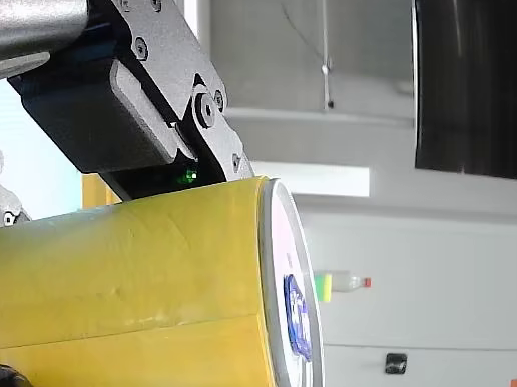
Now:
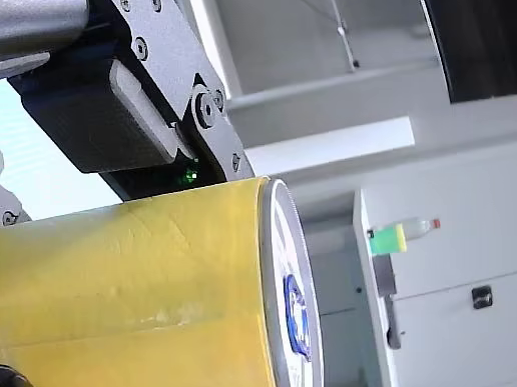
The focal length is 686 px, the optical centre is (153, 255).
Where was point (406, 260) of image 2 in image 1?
[329, 311]
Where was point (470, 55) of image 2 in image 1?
[448, 126]
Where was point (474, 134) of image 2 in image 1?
[430, 202]
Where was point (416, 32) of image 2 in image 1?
[399, 88]
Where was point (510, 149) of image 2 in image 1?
[463, 227]
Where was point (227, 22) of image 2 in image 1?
[215, 32]
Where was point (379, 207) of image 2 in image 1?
[314, 249]
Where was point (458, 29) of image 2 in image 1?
[443, 97]
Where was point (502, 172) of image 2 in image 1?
[448, 247]
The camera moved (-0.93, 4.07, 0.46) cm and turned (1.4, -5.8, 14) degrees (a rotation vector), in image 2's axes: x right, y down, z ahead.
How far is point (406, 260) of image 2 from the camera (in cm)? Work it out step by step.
Same point in image 1: (329, 311)
Lens distortion: too large to triangulate
Depth ≈ 230.8 cm
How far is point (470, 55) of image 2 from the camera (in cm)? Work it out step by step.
Same point in image 1: (448, 126)
Lens distortion: too large to triangulate
Depth ≈ 213.1 cm
